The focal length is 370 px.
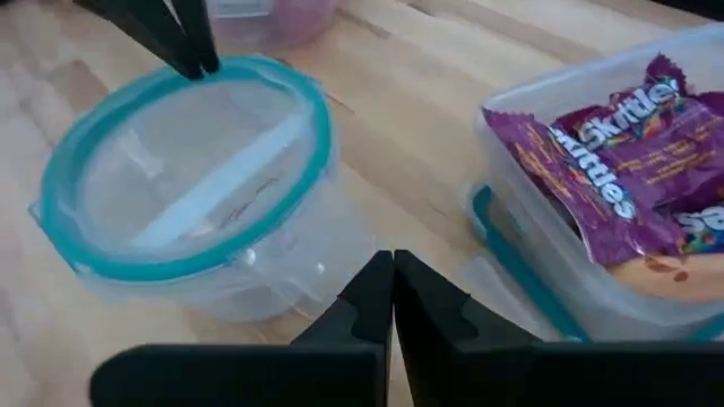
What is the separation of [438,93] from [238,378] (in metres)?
0.278

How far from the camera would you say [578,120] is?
0.568ft

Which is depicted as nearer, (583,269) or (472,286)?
(583,269)

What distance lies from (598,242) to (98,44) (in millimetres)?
485

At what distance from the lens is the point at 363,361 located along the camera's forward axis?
0.034m

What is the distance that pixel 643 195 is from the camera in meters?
0.145

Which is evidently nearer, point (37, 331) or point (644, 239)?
point (644, 239)

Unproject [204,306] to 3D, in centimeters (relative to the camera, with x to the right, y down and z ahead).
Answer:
(-8.5, 5.6, 20.1)

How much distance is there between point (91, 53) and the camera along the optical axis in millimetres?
381

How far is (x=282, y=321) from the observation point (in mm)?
193

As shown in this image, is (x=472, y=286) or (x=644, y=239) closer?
(x=644, y=239)

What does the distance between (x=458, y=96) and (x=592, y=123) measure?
0.393 feet

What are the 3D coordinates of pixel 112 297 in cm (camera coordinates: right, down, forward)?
(-14.3, 5.3, 21.1)

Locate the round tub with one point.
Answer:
(186, 170)

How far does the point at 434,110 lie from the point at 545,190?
145mm

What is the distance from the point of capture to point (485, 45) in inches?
12.23

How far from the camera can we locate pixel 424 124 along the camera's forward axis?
264 millimetres

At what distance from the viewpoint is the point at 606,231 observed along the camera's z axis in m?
0.133
